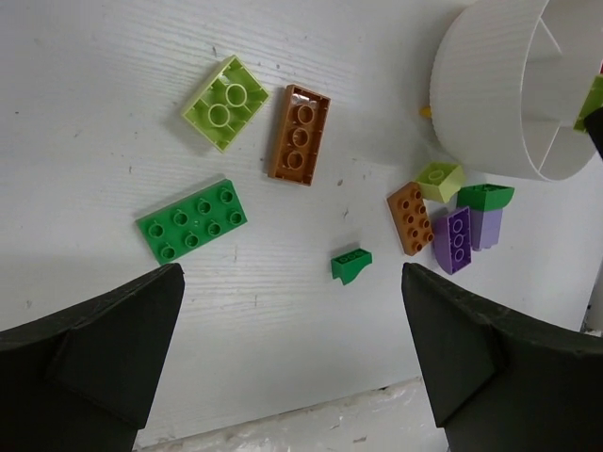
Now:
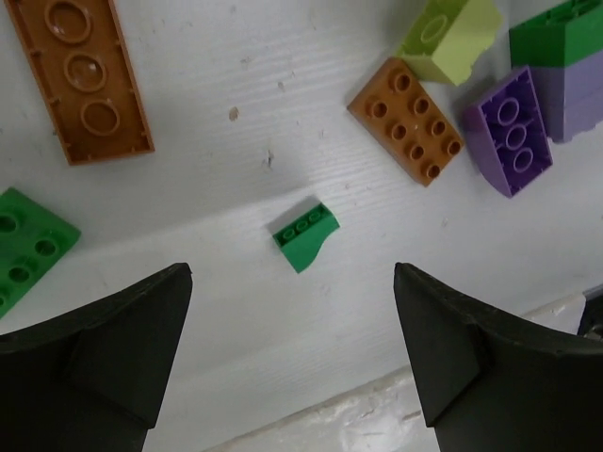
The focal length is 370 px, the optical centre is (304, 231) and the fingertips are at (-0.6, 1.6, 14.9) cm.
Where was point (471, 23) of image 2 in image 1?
[455, 178]
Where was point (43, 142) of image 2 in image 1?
[254, 162]
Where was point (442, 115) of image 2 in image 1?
[428, 218]
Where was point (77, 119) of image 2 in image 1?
[285, 157]
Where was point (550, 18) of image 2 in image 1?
[475, 189]
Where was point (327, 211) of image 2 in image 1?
[366, 252]
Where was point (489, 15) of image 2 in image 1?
[460, 177]
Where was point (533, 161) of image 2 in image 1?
[463, 257]
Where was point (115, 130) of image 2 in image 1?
[299, 169]
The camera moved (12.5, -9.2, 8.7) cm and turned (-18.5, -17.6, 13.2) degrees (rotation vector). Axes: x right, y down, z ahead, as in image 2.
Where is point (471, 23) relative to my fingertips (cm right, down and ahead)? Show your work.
In image 1: (455, 178)
Lens distortion: small
Without the rotation = (455, 178) rotated by (18.5, 17.6, -13.2) degrees = (608, -47)
Disparity in x = 608 − 471 = 137 px
Pixels from centre = 608 − 304 = 304 px
Depth = (focal length × move right − pixels from centre × move ahead) / disparity = (370 × 12.5 − 304 × 8.7) / 137 = (4625 − 2644.8) / 137 = 1980.2 / 137 = 14.5 cm
Right of the camera ≈ 6.7 cm
Down from the camera ≈ -8.3 cm
From the fingertips = (right, down, depth) − fingertips = (6.7, -8.3, 14.5) − (-0.6, 1.6, 14.9) = (7.3, -9.9, -0.4) cm
Between the fingers? no
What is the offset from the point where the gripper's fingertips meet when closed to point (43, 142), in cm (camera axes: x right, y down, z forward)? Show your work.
In image 1: (254, 162)
Lens distortion: small
Without the rotation = (254, 162) rotated by (18.5, 17.6, -13.2) degrees = (338, 27)
Disparity in x = 338 − 43 = 295 px
Pixels from centre = 338 − 304 = 34 px
Depth = (focal length × move right − pixels from centre × move ahead) / disparity = (370 × 12.5 − 34 × 8.7) / 295 = (4625 − 295.8) / 295 = 4329.2 / 295 = 14.7 cm
Right of the camera = (x − centre x) × depth / focal length = (43 − 304) × 14.7 / 370 = -10.4 cm
Down from the camera = (y − centre y) × depth / focal length = (142 − 231) × 14.7 / 370 = -3.5 cm
From the fingertips = (right, down, depth) − fingertips = (-10.4, -3.5, 14.7) − (-0.6, 1.6, 14.9) = (-9.8, -5.1, -0.2) cm
Between the fingers? no
